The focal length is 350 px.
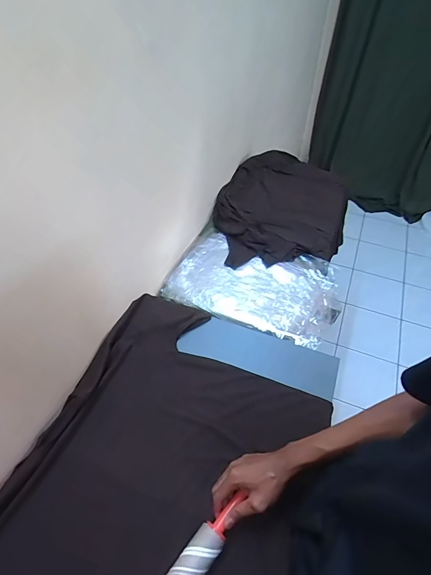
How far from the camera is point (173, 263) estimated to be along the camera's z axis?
1010 millimetres

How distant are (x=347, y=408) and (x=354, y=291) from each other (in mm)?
796

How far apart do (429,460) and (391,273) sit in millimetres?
2146

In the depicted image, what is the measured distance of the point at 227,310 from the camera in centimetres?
90.4

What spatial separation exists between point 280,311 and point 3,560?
27.82 inches

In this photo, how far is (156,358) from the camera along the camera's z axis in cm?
74.8

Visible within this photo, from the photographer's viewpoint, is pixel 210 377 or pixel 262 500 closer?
pixel 262 500

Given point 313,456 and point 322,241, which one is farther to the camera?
point 322,241

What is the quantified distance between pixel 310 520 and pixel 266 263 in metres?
0.685

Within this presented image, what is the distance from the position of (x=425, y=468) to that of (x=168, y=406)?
468mm

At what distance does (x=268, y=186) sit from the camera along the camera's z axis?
4.146 feet

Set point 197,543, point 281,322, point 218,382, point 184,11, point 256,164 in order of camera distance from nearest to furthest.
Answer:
point 197,543 < point 218,382 < point 281,322 < point 184,11 < point 256,164

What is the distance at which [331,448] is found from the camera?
0.526 m

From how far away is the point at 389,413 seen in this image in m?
0.510

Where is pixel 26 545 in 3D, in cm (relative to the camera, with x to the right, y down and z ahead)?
(-28.6, 39.0, 52.3)

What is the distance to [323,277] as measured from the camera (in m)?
0.972

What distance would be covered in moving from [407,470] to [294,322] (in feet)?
1.743

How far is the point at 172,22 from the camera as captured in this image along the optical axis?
1.132 meters

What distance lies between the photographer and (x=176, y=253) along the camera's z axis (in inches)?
41.51

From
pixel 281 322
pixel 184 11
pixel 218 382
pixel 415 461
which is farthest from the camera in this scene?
pixel 184 11

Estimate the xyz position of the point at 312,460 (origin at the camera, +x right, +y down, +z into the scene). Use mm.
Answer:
(148, 263, 527)

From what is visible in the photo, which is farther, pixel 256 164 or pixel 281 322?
pixel 256 164

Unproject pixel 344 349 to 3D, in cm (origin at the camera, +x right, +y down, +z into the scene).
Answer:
(64.6, 31.3, 173.2)
